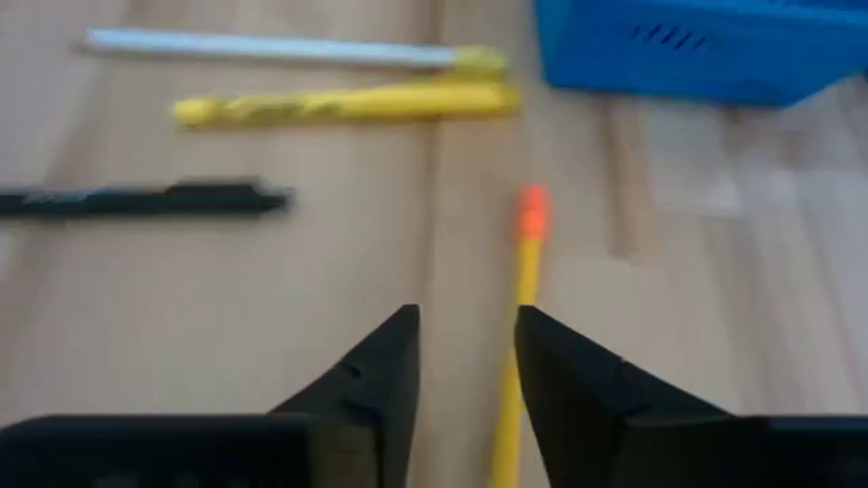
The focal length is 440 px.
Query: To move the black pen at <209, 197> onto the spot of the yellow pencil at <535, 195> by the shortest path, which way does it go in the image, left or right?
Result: Right.
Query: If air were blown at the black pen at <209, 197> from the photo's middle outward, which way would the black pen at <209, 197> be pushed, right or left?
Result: Left.
